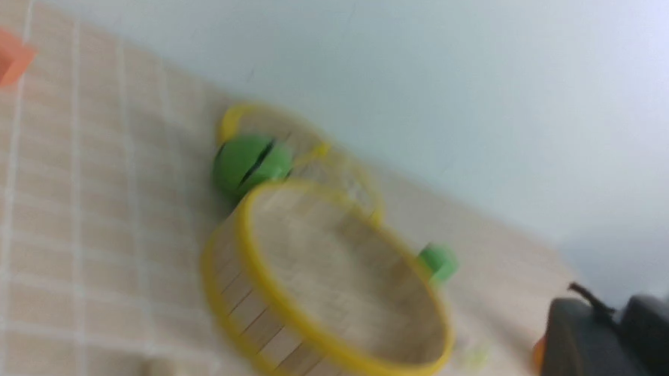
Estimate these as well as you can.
The range from the camera to pixel 403,329 is 0.570 m.
Of pixel 554,26 and pixel 549,217, the one in front from the camera's view is pixel 554,26.
Measured in 3D, the distance from pixel 59,180 to pixel 473,65 is 0.515 m.
From the camera's viewpoint, the closer of pixel 59,180 and pixel 473,65 is pixel 59,180.
In camera coordinates, pixel 50,94 has a depth of 0.553 m.
